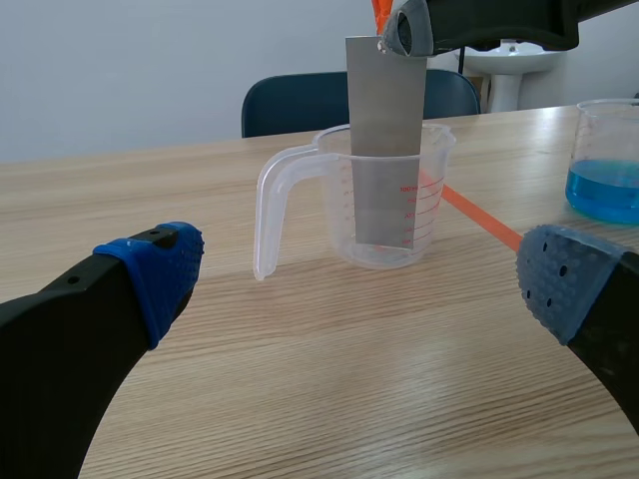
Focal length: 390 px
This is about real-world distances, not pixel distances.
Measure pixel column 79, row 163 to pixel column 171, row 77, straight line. 62.2 centimetres
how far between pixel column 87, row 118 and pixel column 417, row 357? 99.4 centimetres
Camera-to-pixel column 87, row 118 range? 91.0 centimetres
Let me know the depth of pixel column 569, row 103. 216.0 centimetres
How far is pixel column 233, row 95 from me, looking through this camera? 125.2 centimetres
